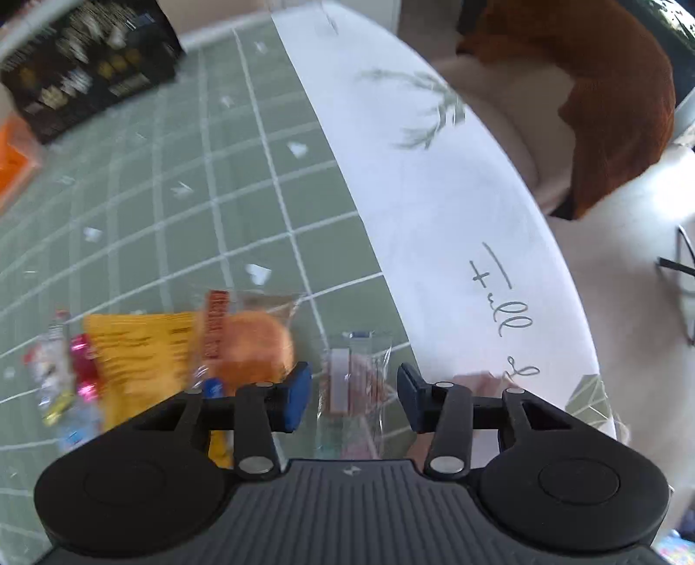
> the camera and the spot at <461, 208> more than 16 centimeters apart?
Yes.
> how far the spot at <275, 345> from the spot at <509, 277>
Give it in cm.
15.9 centimeters.
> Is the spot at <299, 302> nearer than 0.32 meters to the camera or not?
Yes.
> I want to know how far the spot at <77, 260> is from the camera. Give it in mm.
207 millimeters.
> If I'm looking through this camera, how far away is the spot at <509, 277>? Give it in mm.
204 millimeters.
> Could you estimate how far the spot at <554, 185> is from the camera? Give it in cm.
56.2 centimeters.
